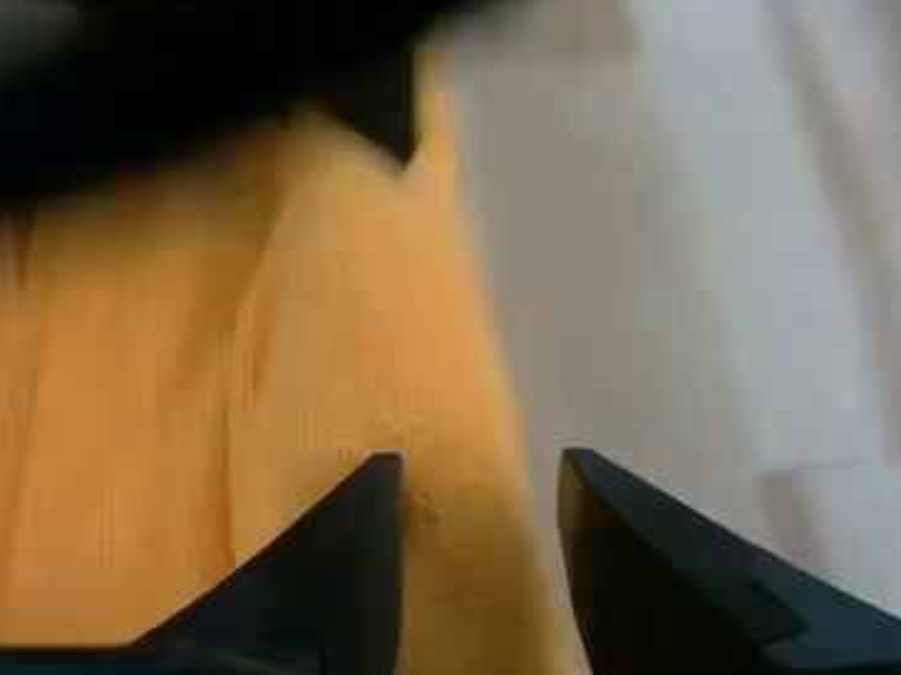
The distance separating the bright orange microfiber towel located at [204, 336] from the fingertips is 0.065 meters.
